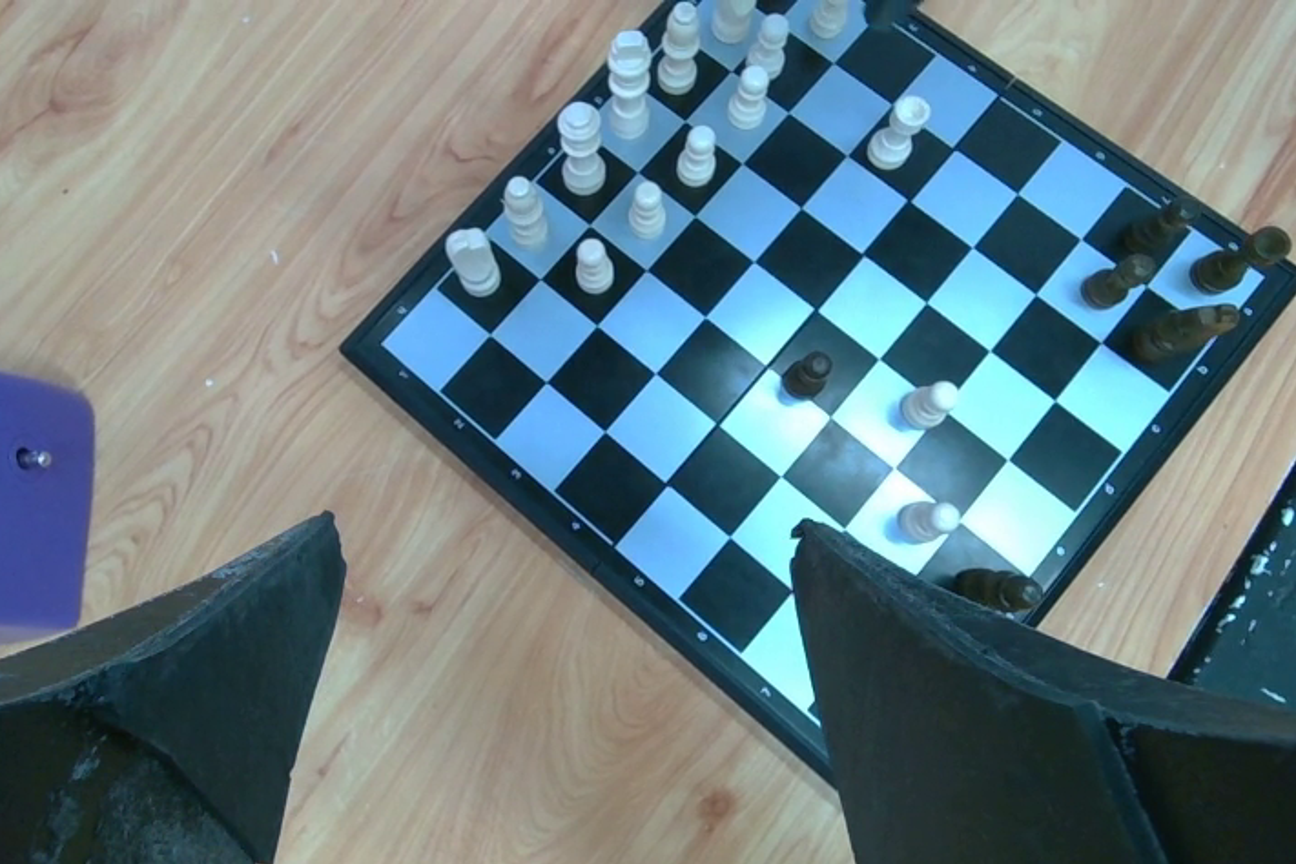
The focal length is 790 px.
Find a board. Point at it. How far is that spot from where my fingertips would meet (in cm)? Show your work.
Where the fingertips would meet: pixel (566, 537), depth: about 14.9 cm
Board: pixel (571, 440), depth: about 32.0 cm
Forward = object depth - fingertip depth = 32.0 - 14.9 = 17.1 cm
Right of the fingertips: about 0.0 cm
Down from the fingertips: about -1.9 cm
Distance = sqrt(forward^2 + right^2 + down^2) = sqrt(17.1^2 + 0.0^2 + (-1.9)^2) = 17.2 cm
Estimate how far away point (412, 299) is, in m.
0.335
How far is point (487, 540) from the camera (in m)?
0.332
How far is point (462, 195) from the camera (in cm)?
36.0
